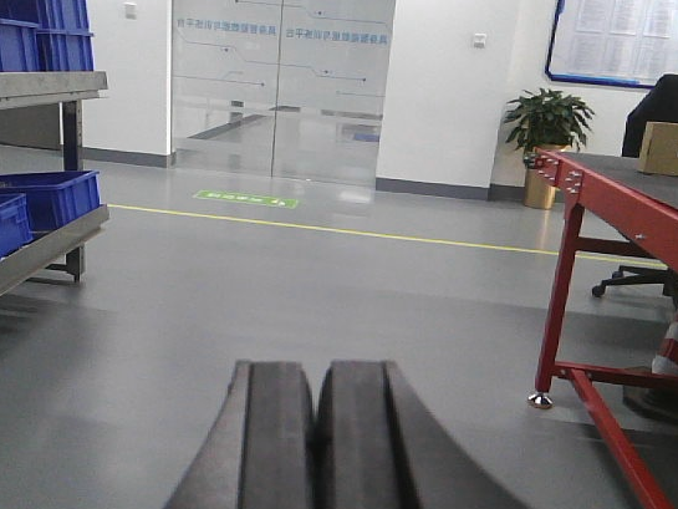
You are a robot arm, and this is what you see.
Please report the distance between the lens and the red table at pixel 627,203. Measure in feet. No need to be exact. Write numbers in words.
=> five feet
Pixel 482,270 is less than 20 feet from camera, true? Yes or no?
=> yes
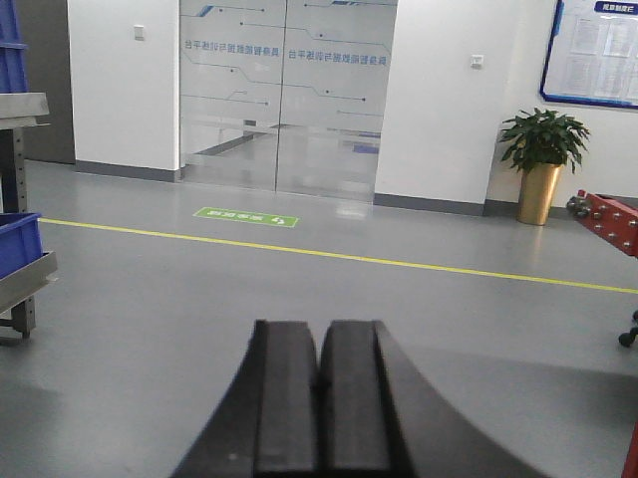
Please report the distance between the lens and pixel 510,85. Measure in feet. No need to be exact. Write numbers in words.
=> fourteen feet
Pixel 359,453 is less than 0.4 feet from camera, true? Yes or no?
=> yes
